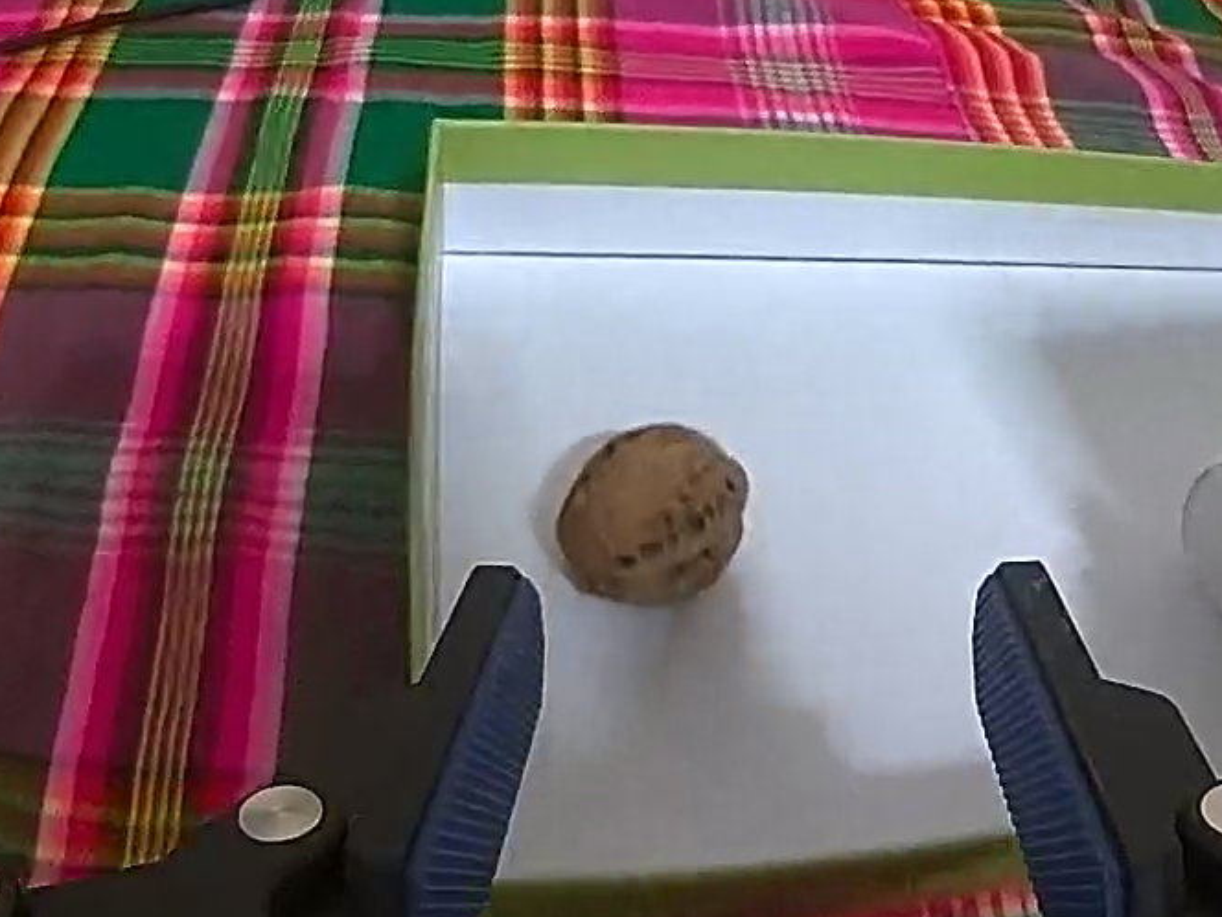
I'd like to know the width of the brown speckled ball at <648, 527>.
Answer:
28 millimetres
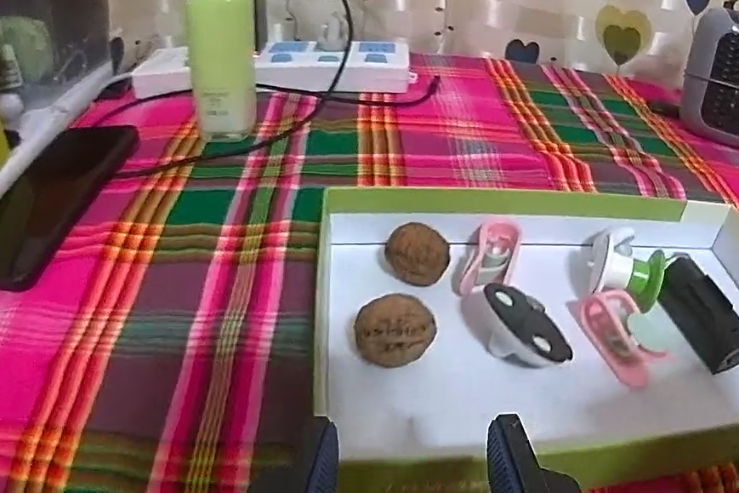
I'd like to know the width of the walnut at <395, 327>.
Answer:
31 millimetres
